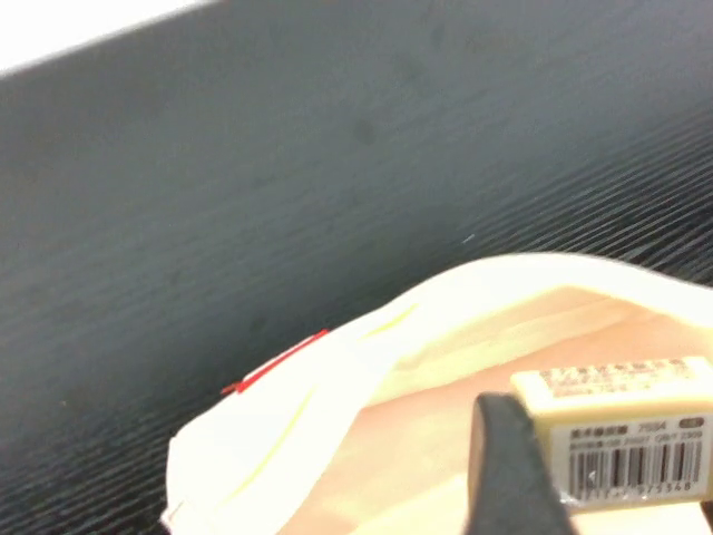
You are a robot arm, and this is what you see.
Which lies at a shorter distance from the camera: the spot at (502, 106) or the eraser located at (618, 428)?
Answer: That would be the eraser located at (618, 428).
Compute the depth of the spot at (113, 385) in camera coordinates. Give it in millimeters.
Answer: Roughly 259 mm from the viewpoint.
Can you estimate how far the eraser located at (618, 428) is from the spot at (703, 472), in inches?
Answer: They're about 0.7 in apart.
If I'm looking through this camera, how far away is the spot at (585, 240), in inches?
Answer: About 11.9 in.
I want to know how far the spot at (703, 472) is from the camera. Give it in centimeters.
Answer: Close to 10.9 cm.
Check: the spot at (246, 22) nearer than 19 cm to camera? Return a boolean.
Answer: false
